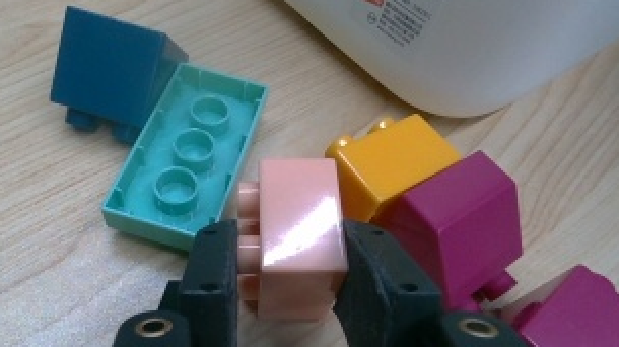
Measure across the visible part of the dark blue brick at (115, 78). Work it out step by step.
Real size ≈ 3.2 cm
Edges: (58, 60), (161, 93)
Size in pixels = √((161 - 58)² + (93 - 60)²) = 108 px
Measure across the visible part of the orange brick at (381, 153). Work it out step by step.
Real size ≈ 1.9 cm
Edges: (367, 133), (406, 190)
Size in pixels = √((406 - 367)² + (190 - 133)²) = 69 px
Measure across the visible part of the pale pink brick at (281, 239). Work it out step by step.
Real size ≈ 2.1 cm
Edges: (240, 239), (344, 239)
Size in pixels = 344 - 240 = 104 px
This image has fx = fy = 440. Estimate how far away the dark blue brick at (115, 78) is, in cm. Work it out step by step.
Depth = focal length · real size / size in pixels = 440 · 3.2 / 108 = 13.0 cm
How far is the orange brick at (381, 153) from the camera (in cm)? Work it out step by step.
Depth = focal length · real size / size in pixels = 440 · 1.9 / 69 = 12.1 cm
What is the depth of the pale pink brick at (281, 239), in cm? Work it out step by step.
Depth = focal length · real size / size in pixels = 440 · 2.1 / 104 = 8.9 cm
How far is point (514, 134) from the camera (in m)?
0.172
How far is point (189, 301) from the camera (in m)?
0.073
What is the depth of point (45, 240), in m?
0.127
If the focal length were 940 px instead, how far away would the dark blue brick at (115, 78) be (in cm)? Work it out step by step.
Depth = focal length · real size / size in pixels = 940 · 3.2 / 108 = 27.9 cm
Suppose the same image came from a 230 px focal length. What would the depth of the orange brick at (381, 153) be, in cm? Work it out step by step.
Depth = focal length · real size / size in pixels = 230 · 1.9 / 69 = 6.3 cm
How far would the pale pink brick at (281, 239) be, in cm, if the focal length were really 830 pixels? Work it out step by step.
Depth = focal length · real size / size in pixels = 830 · 2.1 / 104 = 16.8 cm
